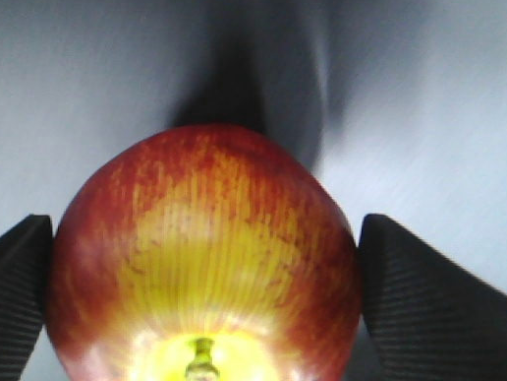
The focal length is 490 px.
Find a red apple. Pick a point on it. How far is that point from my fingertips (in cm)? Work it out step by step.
Where the fingertips would meet: at (206, 255), depth ≈ 12.0 cm
Red apple: at (203, 260), depth ≈ 9.3 cm
Forward = object depth - fingertip depth = 9.3 - 12.0 = -2.7 cm
Right of the fingertips ≈ 0.0 cm
Down from the fingertips ≈ -0.6 cm
Total distance = sqrt(forward^2 + right^2 + down^2) = sqrt((-2.7)^2 + 0.0^2 + (-0.6)^2) = 2.8 cm
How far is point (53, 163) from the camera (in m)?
0.178
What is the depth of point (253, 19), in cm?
14.2
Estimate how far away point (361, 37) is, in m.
0.138
